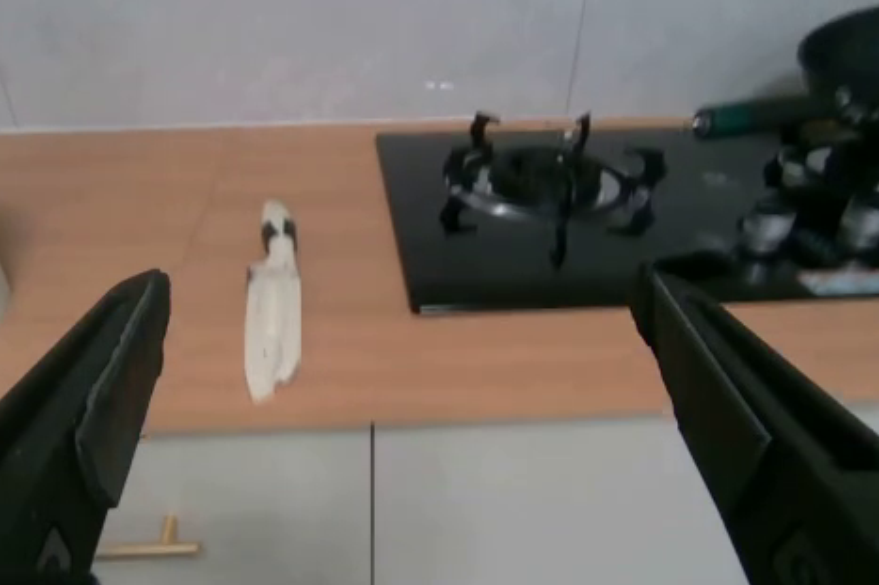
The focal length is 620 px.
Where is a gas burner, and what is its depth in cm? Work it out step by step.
Position in the image: (543, 185)
Edge pixels: (450, 154), (651, 216)
Apparent span = √((651 - 450)² + (216 - 154)²) = 210 px
Actual span ≈ 21.6 cm
Depth = focal length × actual span / apparent span = 620 × 21.6 / 210 = 63.8 cm
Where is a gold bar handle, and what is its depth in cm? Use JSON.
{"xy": [166, 548], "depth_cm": 45.7}
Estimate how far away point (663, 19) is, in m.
0.81
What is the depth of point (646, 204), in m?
0.61
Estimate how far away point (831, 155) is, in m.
0.68
